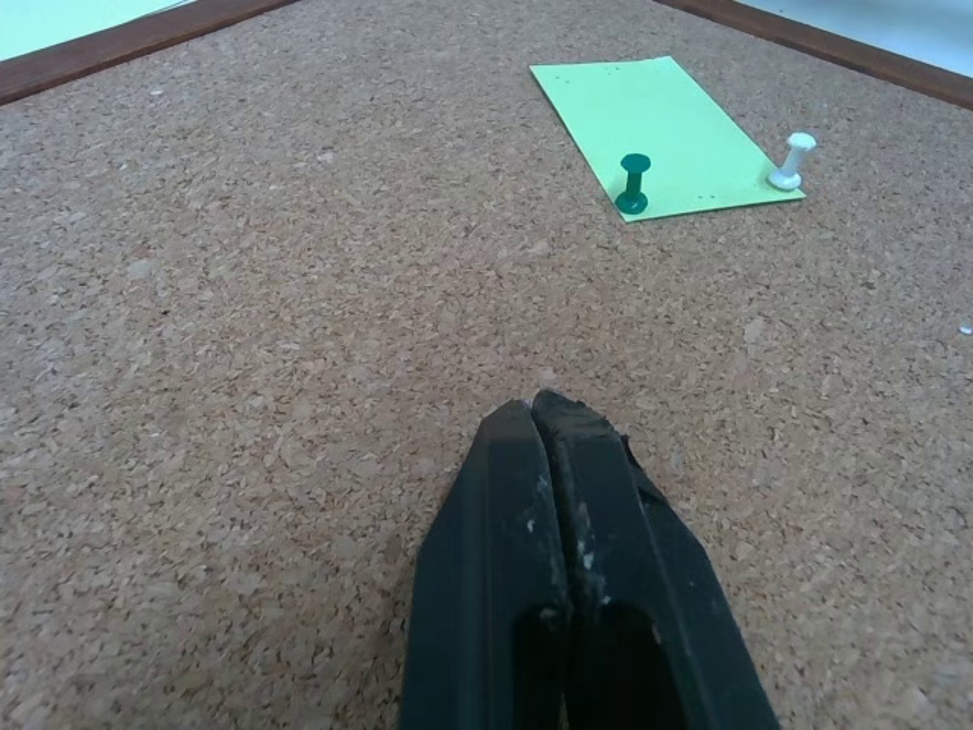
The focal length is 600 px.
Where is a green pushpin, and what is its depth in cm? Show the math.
Location: (634, 181)
Opposite edges: (630, 213), (635, 154)
Apparent span = sqrt((635 - 630)^2 + (213 - 154)^2) = 59 px
True span ≈ 1.4 cm
Distance = focal length * true span / apparent span = 600 * 1.4 / 59 = 14.2 cm
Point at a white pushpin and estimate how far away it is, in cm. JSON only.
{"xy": [791, 160], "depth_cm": 15.0}
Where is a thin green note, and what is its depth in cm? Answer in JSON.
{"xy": [654, 114], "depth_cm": 17.4}
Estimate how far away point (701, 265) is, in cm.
13.6
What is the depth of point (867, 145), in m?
0.173
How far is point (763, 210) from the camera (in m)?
0.150
